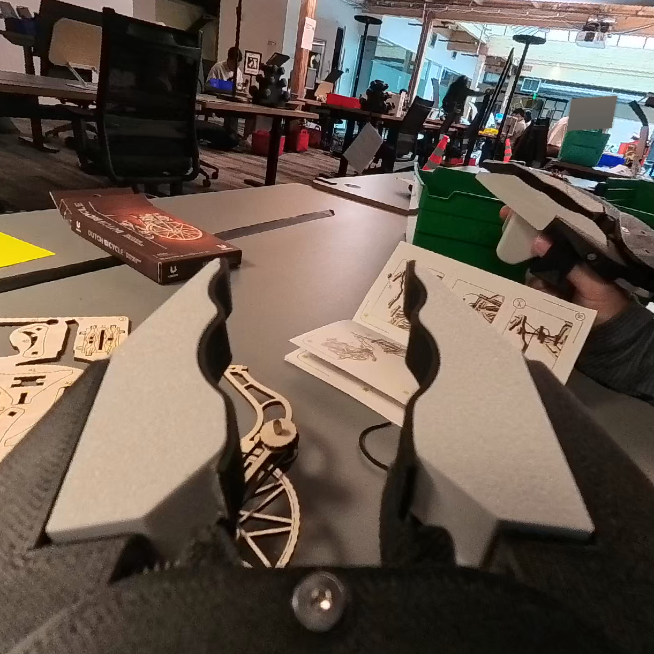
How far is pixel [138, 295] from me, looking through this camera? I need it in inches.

Approximately 13.7 inches.

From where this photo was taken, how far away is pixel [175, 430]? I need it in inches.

Its depth is about 3.0 inches.

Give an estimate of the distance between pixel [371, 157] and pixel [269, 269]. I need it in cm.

Straight line: 437.6 centimetres.

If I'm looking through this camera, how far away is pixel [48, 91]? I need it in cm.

177.7 centimetres, roughly.

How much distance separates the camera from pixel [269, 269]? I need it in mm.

Its depth is about 443 millimetres.

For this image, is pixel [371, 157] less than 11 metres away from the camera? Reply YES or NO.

YES

